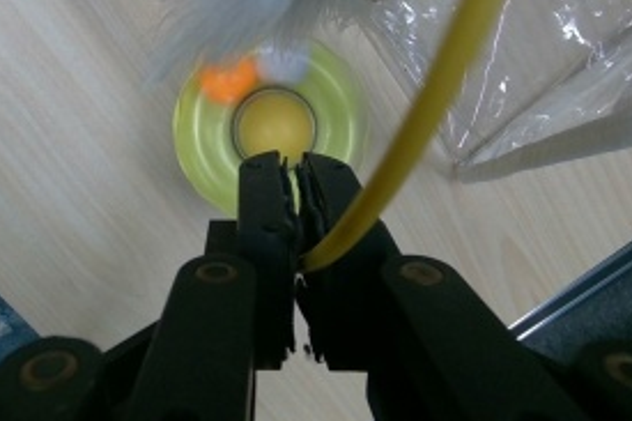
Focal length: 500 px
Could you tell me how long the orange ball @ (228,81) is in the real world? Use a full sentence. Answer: A ruler laid along the orange ball @ (228,81) would read about 24 millimeters.
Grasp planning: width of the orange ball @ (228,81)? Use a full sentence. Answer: The span of the orange ball @ (228,81) from edge to edge is 15 millimeters.
